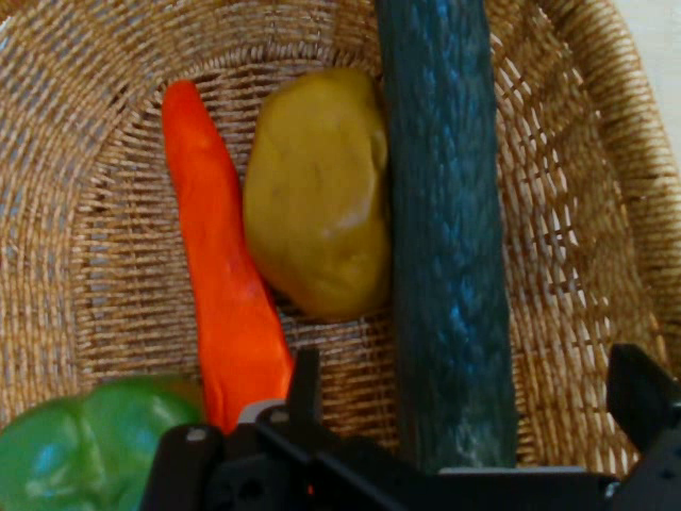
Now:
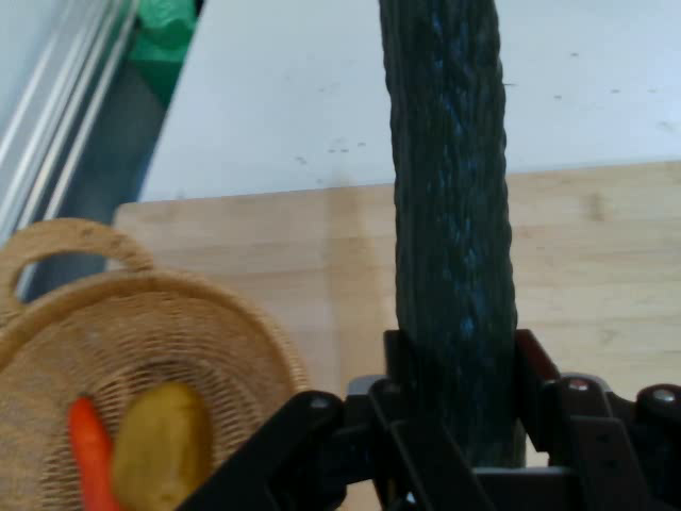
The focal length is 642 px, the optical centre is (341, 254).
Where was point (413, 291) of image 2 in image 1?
moved
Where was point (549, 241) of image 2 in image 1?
out of view
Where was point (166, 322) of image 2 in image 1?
out of view
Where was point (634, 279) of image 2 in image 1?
out of view
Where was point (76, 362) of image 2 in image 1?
[149, 27]
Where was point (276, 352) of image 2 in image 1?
[556, 17]
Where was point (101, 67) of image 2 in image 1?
out of view
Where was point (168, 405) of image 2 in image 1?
[334, 95]
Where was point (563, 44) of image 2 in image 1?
out of view
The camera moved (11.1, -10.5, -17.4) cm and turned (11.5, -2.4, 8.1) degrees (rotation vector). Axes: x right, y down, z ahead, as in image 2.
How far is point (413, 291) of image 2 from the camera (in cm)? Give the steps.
Same point in image 1: it moved, so can't triangulate
Depth ≈ 16.7 cm
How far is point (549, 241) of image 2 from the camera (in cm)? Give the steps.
Same point in image 1: out of view, so can't triangulate
Depth ≈ 46.2 cm
